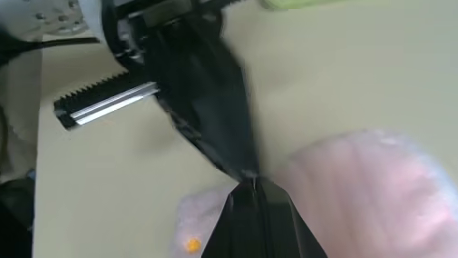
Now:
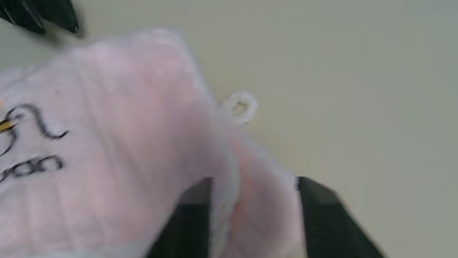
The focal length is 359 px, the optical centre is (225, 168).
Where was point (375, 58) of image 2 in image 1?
out of view
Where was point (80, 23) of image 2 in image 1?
[256, 132]
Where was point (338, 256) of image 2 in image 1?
on the gripper
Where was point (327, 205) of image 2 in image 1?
on the gripper
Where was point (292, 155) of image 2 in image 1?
out of view
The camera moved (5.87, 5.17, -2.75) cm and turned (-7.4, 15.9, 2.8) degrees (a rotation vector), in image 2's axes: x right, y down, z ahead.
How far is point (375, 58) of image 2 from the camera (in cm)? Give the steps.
In image 1: out of view, so can't triangulate
Depth by eye ≈ 25.4 cm
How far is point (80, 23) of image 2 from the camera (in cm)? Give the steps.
In image 1: (256, 132)
Lens distortion: small
With the camera's turn undone = (256, 132) rotated by (7.4, -15.9, -2.8) degrees = (152, 84)
Disparity in x = 152 - 80 = 72 px
Pixels from centre = 152 - 225 = -73 px
Depth = (focal length × move right - pixels from centre × move ahead) / disparity = (359 × 5.87 - (-73) × (-2.75)) / 72 = (2107.33 - 200.75) / 72 = 1906.58 / 72 = 26.5 cm
